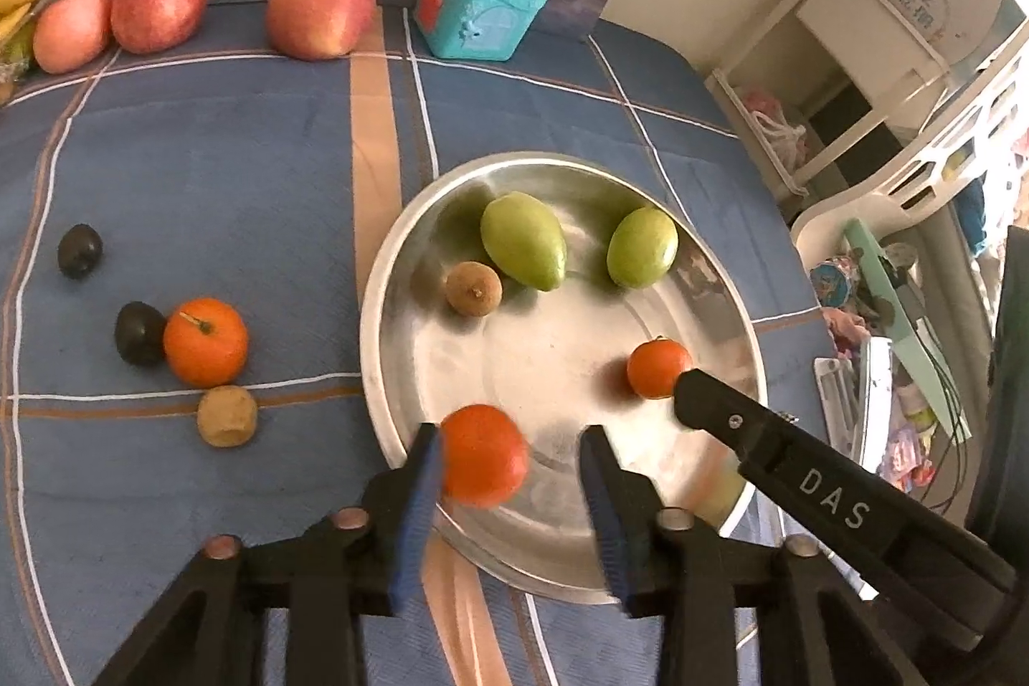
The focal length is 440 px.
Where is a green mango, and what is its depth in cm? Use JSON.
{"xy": [520, 230], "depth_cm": 20.2}
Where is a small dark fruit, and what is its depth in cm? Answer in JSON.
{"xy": [138, 333], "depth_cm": 12.7}
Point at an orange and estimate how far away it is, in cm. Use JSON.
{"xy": [206, 333], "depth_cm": 13.5}
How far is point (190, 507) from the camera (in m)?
0.128
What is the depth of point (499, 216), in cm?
20.4
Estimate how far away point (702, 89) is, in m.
0.447
